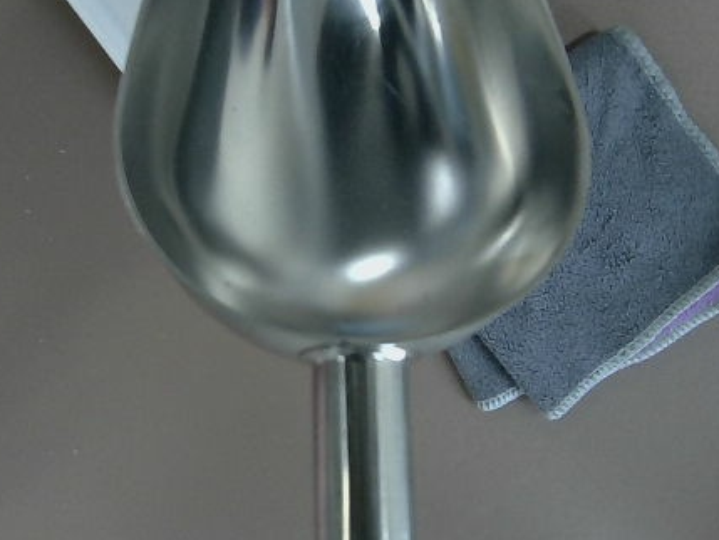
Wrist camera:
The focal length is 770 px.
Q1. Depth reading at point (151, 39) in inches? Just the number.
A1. 5.0

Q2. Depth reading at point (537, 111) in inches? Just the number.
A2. 4.9

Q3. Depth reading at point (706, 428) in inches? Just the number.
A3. 14.2

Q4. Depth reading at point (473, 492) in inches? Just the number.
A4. 14.1

